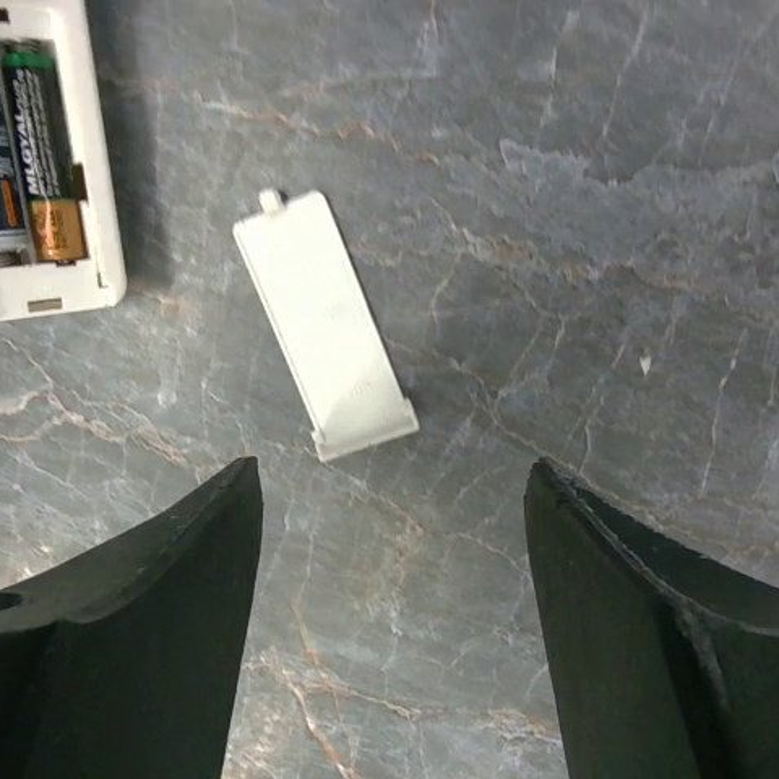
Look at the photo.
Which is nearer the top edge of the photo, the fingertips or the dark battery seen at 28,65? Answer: The dark battery seen at 28,65 is closer to the top edge than the fingertips.
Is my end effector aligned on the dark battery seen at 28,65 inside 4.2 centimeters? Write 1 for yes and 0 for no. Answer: 0
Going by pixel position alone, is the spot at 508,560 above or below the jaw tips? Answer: The spot at 508,560 appears below the jaw tips in the picture.
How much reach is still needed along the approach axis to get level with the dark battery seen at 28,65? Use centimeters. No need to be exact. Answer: Around 6 centimeters to go.
